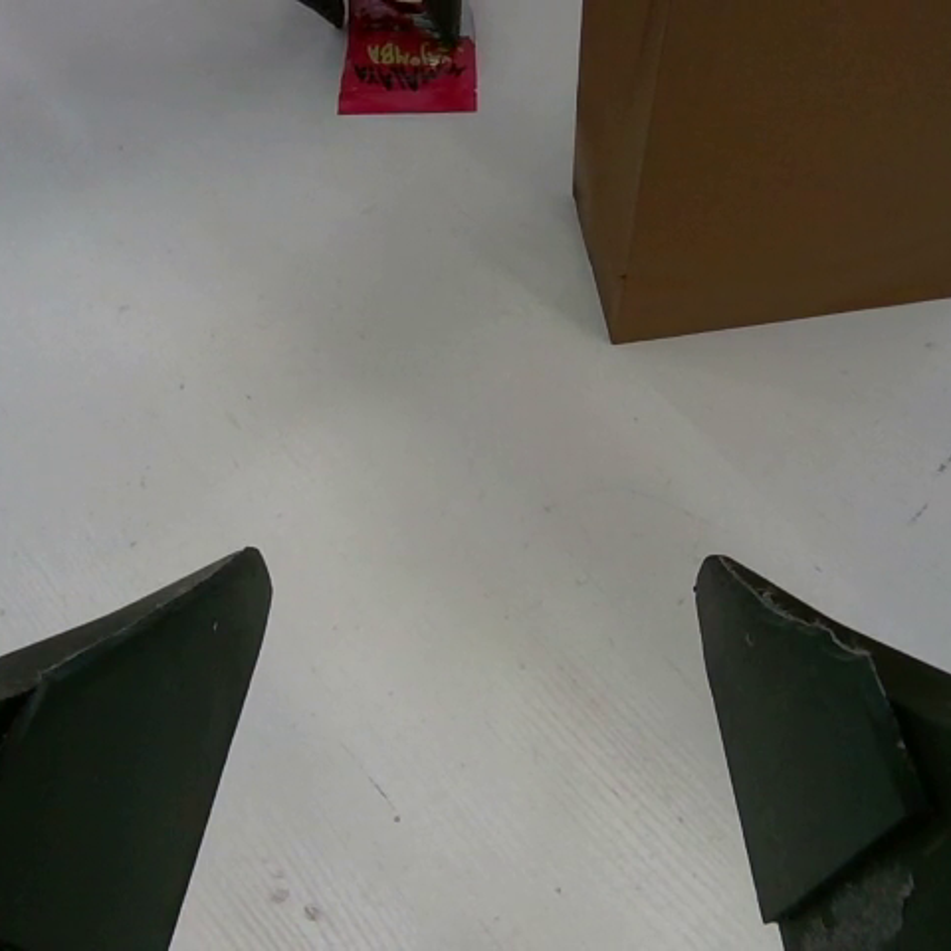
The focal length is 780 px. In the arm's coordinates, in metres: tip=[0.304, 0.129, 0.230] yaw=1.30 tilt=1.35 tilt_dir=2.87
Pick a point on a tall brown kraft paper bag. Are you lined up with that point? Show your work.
Tall brown kraft paper bag: pixel (787, 159)
Spot straight below the gripper: (496, 741)
Error right in the image ≈ 0.118 m
Error up in the image ≈ 0.211 m
Image right, in the arm's axes = (cos(yaw), sin(yaw)) = (cos(1.30), sin(1.30)) = (0.267, 0.964)
Image up, in the arm's axes = (-sin(yaw), cos(yaw)) = (-0.964, 0.267)
Move = error right * image right + error up * image up = 0.118 * (0.267, 0.964) + 0.211 * (-0.964, 0.267) = (-0.172, 0.170) m
Goal = tip + move = (0.304, 0.129) + (-0.172, 0.170) = (0.132, 0.299) m
Distance to move = sqrt((-0.172)^2 + 0.170^2) = 0.242 m
Lined up (within 0.02 m)? 0.242 >= 0.02, so no
